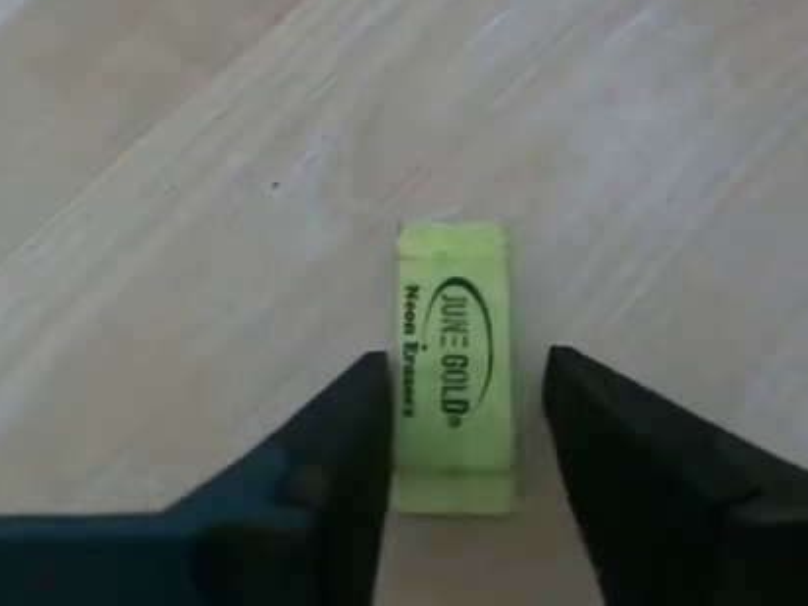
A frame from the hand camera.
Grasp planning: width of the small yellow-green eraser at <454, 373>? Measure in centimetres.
roughly 1.8 cm
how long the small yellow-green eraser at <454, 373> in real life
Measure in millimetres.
roughly 47 mm
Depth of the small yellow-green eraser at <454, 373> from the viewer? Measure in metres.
roughly 0.101 m
